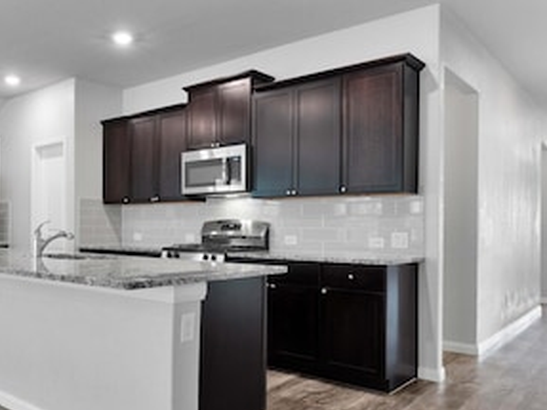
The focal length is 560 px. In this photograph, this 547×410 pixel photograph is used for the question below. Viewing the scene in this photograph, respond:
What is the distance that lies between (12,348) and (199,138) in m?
2.78

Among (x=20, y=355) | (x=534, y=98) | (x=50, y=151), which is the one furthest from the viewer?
(x=534, y=98)

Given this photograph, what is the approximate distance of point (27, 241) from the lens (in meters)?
6.40

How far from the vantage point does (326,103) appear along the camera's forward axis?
4.47 meters

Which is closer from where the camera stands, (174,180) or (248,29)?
(248,29)

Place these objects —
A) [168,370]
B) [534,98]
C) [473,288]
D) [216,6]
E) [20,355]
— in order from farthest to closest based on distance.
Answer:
[534,98] > [473,288] > [216,6] > [20,355] > [168,370]

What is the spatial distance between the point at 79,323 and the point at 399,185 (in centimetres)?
246

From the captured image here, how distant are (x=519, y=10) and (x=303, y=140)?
176 cm

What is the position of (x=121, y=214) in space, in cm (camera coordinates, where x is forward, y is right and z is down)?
(640, -183, 12)

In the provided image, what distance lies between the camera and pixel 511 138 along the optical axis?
20.9 ft

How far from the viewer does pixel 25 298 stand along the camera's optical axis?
297 centimetres

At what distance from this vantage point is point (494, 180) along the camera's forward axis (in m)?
5.66

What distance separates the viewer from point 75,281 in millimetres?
2254

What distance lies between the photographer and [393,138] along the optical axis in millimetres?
4172

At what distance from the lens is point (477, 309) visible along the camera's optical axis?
16.6 ft

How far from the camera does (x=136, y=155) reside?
5926mm

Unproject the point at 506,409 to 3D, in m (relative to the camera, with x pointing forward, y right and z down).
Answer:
(3.65, 1.40, 1.27)

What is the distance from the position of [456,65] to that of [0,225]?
5.49 metres

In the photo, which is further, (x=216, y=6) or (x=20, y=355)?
(x=216, y=6)

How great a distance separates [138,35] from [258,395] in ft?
10.5

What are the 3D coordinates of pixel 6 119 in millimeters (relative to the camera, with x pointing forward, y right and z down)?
(6705, -3411, -1099)

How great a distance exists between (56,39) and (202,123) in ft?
4.92
